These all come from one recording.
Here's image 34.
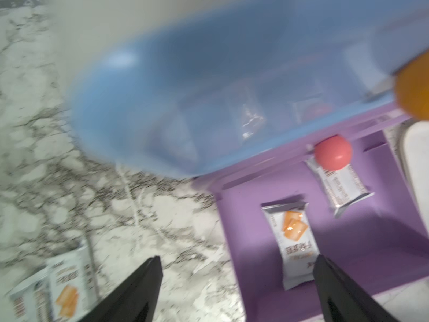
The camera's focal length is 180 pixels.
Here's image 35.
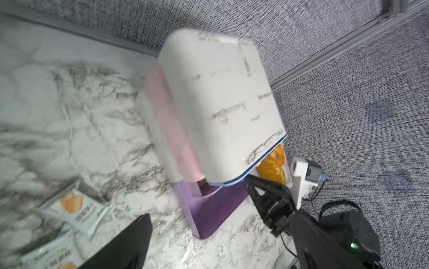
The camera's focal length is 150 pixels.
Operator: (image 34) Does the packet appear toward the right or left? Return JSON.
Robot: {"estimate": "right"}
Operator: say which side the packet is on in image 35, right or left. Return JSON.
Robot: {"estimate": "left"}
